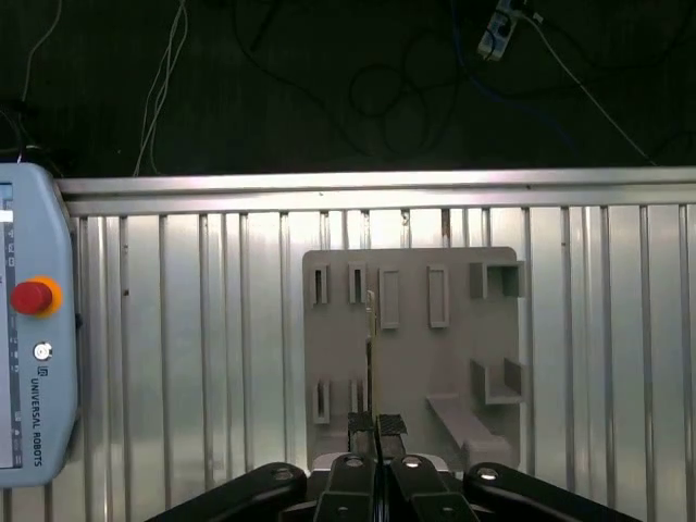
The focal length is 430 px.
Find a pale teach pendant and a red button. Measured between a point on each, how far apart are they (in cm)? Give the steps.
Pale teach pendant: pixel (33, 412), depth ≈ 38.8 cm
Red button: pixel (33, 296), depth ≈ 37.0 cm
Offset in the image plane ≈ 10.8 cm
Depth offset = 38.8 - 37.0 = 1.8 cm
Total distance = sqrt(offset in the image plane^2 + depth offset^2) = sqrt(10.8^2 + 1.8^2) = 10.9 cm
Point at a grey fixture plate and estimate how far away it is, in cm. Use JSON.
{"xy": [413, 370], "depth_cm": 41.6}
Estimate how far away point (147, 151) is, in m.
1.239
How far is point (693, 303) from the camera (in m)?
0.426
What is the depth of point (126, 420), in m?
0.422
